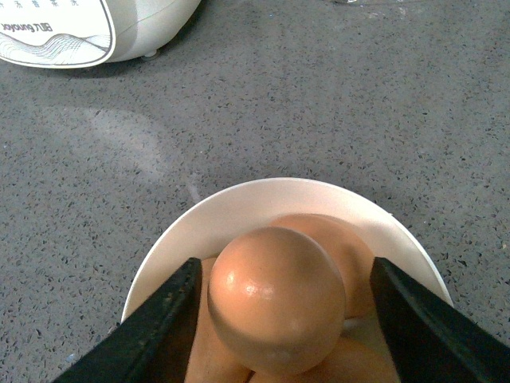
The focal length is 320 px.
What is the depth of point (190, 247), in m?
0.136
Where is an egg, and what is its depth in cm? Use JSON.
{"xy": [276, 301], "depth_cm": 8.0}
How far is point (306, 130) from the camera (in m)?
0.218
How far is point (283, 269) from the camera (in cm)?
8.2
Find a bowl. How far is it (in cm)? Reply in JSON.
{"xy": [243, 207], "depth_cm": 14.1}
